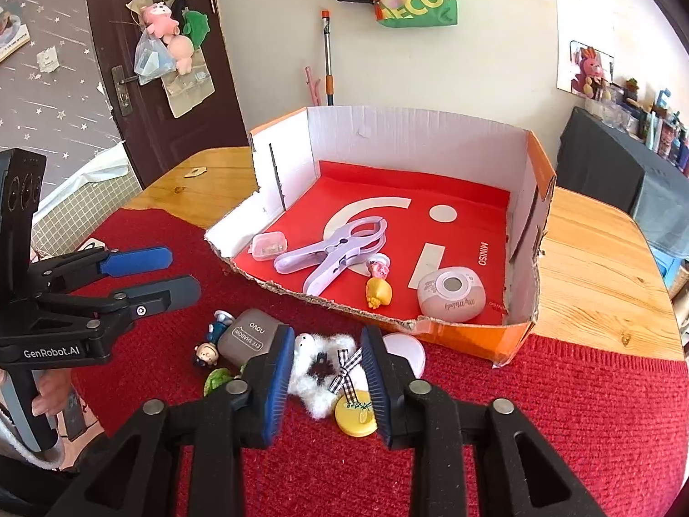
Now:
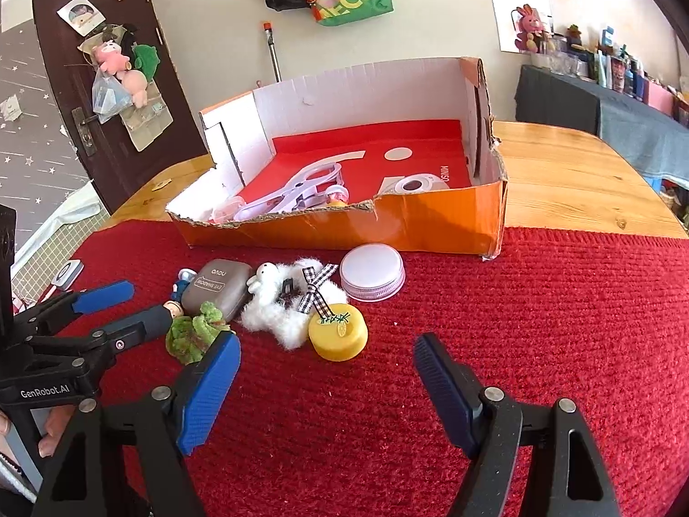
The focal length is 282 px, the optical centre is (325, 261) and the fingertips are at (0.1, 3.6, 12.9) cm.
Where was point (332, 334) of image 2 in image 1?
[354, 419]
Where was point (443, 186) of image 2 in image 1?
[479, 294]
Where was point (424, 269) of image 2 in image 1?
[441, 366]
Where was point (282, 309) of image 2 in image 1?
[315, 385]
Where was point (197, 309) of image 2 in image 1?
[234, 362]
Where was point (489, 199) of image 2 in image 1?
[514, 335]
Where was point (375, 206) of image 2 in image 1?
[416, 324]
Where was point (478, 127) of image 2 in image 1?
[527, 220]
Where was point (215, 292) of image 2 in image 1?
[253, 349]
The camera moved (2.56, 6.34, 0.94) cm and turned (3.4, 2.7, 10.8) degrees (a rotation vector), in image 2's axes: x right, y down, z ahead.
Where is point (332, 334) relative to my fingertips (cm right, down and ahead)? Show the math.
Match in image 1: (354, 419)
Lens distortion: too large to triangulate
Depth by eye ≈ 13.7 cm
Right of the camera = (x − centre x) × depth ÷ focal length = (332 − 325) × 13.7 ÷ 282 = 0.3 cm
Down from the camera = (y − centre y) × depth ÷ focal length = (334 − 261) × 13.7 ÷ 282 = 3.5 cm
From the fingertips = (right, down, depth) − fingertips = (0.3, 3.5, 13.7) − (0.1, 3.6, 12.9) = (0.2, -0.1, 0.8) cm
Between the fingers? maybe
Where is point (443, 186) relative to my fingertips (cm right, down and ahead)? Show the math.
Match in image 1: (479, 294)
Lens distortion: significant, but it mostly cancels in the depth
Without the rotation = (479, 294) rotated by (-3.4, -2.7, -10.8) degrees = (468, 282)
Parallax in y = 282 − 186 = 96 px
Pixels from centre = 282 − 261 = 21 px
Depth = (focal length × move down − pixels from centre × move ahead) ÷ parallax = (282 × 6.34 − 21 × 0.94) ÷ 96 = (1787.88 − 19.74) ÷ 96 = 1768.14 ÷ 96 = 18.4 cm
Right of the camera ≈ 8.5 cm
Down from the camera ≈ -5.4 cm
From the fingertips = (right, down, depth) − fingertips = (8.5, -5.4, 18.4) − (0.1, 3.6, 12.9) = (8.4, -9.0, 5.5) cm
Between the fingers? no
